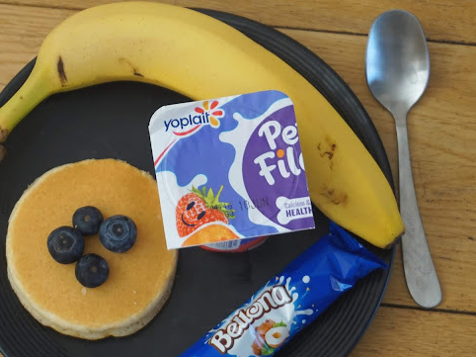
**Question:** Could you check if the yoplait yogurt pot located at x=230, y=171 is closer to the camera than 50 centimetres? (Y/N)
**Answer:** Y.

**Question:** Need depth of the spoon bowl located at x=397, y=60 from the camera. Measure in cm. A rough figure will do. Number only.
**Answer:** 39

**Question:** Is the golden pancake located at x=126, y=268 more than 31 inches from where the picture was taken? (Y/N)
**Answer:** N.

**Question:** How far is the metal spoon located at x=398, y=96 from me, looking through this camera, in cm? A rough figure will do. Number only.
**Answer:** 39

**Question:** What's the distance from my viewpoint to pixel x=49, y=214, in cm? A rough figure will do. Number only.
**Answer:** 37

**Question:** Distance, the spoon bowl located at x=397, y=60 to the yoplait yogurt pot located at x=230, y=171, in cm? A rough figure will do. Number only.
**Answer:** 12

